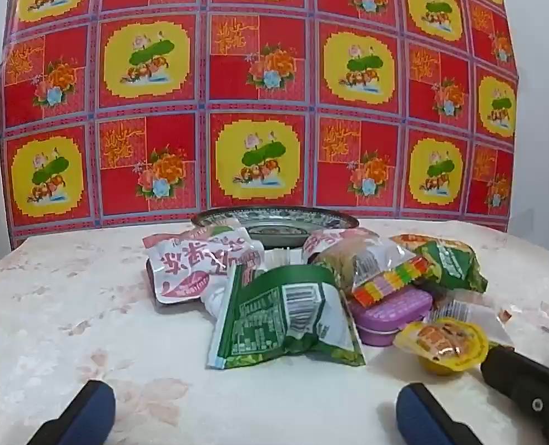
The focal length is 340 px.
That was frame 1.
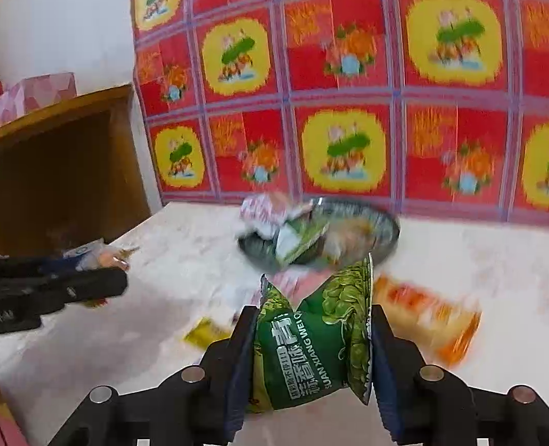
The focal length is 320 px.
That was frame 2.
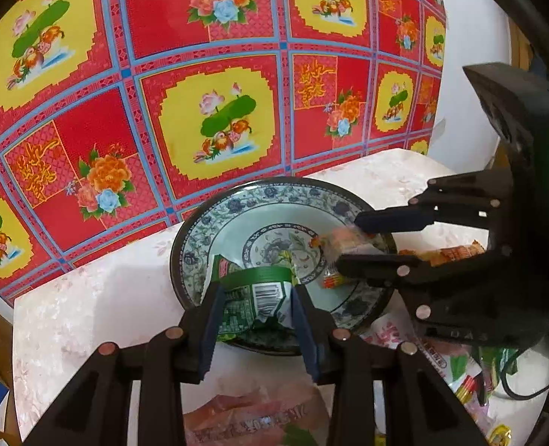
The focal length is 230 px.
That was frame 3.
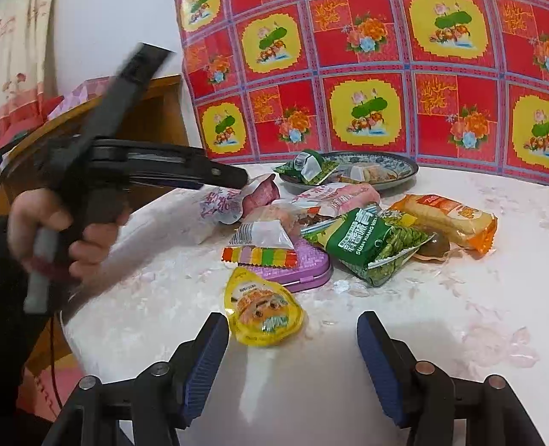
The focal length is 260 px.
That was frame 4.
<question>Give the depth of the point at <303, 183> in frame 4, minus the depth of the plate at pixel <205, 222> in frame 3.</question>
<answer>84 mm</answer>
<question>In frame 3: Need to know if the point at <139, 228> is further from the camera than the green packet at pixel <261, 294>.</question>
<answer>yes</answer>
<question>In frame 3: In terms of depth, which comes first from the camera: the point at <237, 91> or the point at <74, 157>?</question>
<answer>the point at <74, 157></answer>
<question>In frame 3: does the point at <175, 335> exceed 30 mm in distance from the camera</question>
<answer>yes</answer>
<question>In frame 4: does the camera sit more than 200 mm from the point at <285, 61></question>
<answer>yes</answer>
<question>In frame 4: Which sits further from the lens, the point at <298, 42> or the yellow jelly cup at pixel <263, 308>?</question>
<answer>the point at <298, 42></answer>
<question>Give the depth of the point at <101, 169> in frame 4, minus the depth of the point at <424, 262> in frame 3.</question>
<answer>38 mm</answer>
